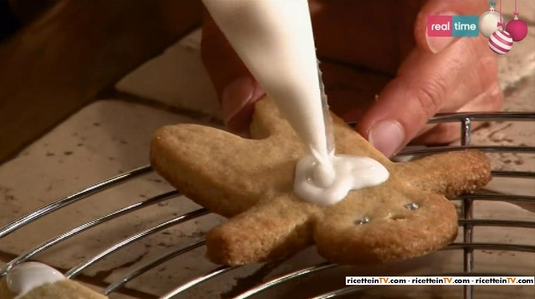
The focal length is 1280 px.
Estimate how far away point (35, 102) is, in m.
0.57
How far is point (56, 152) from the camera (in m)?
0.55
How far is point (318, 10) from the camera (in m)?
0.55
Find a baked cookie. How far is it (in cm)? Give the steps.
Position in the image: (299, 220)
Edges: (155, 168), (454, 213)
Apparent size = sqrt((454 - 155)**2 + (213 - 168)**2) = 302 px
True size ~ 9.4 cm
Depth = focal length * true size / apparent size = 1280 * 9.4 / 302 = 39.8 cm
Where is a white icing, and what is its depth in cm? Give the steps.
Position in the image: (342, 179)
Edges: (293, 185), (386, 170)
Apparent size = sqrt((386 - 293)**2 + (185 - 170)**2) = 94 px
True size ~ 2.9 cm
Depth = focal length * true size / apparent size = 1280 * 2.9 / 94 = 39.5 cm
